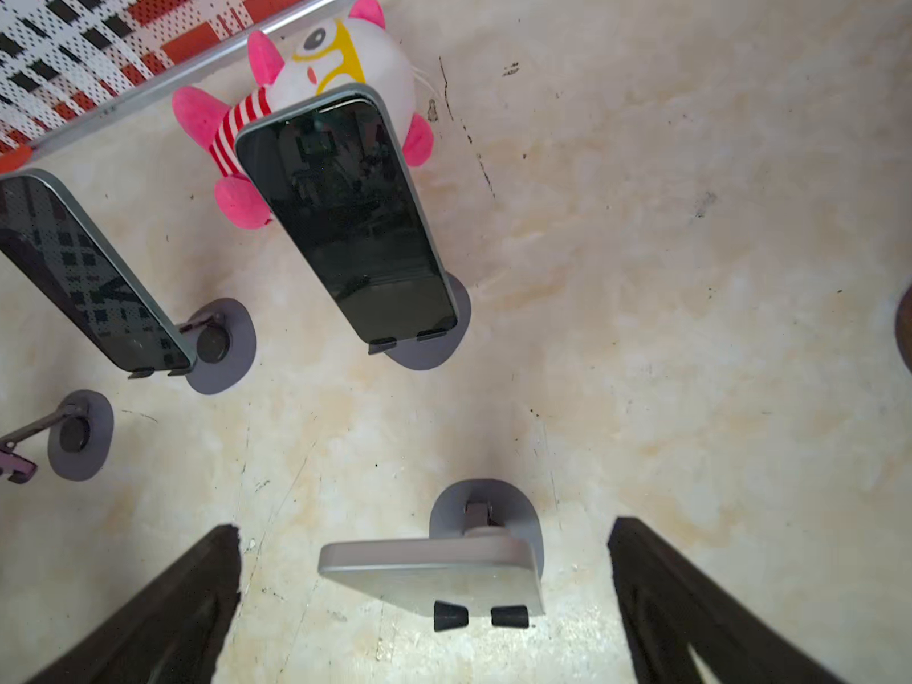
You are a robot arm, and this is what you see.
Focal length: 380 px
If something moved straight from the lens to each object at the same pace, which trip, to the phone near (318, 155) or the plush toy, would be quicker? Answer: the phone
If the image is revealed gradually from the bottom up, which of the plush toy or the phone appears last? Answer: the plush toy
Sweeping your gaze up the frame from its lower edge, which would you notice first, the phone or the plush toy? Answer: the phone
Would the phone need a longer hook than the plush toy to pull it in to the camera? Answer: no
